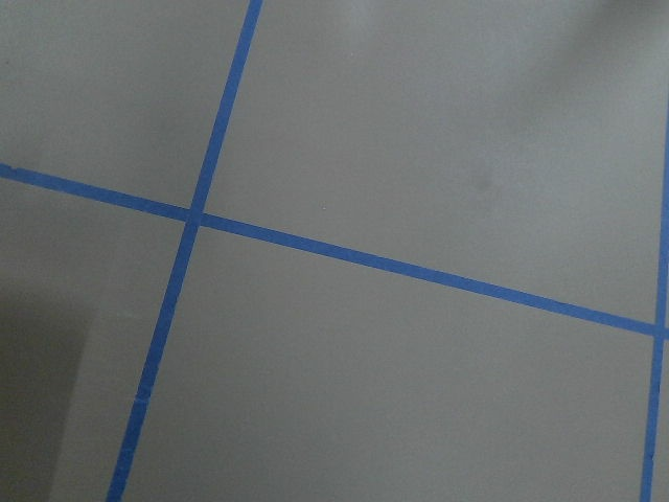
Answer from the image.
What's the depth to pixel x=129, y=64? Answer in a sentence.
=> The camera sees pixel x=129, y=64 at a depth of 38.0 cm.
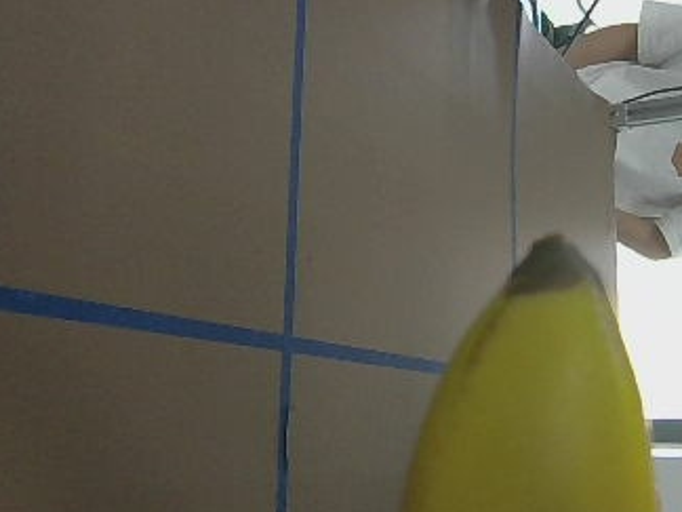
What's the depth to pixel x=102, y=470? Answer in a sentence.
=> The camera sees pixel x=102, y=470 at a depth of 47.2 cm.
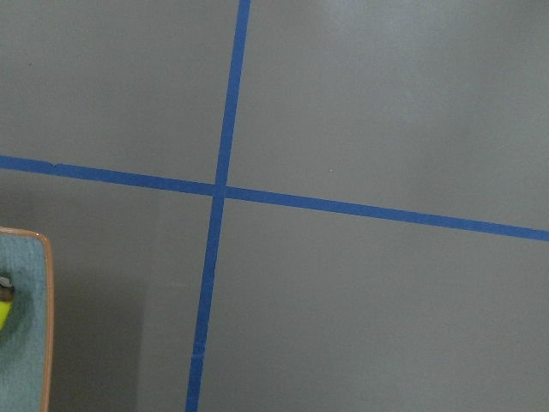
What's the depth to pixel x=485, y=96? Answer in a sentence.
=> The camera sees pixel x=485, y=96 at a depth of 38.9 cm.
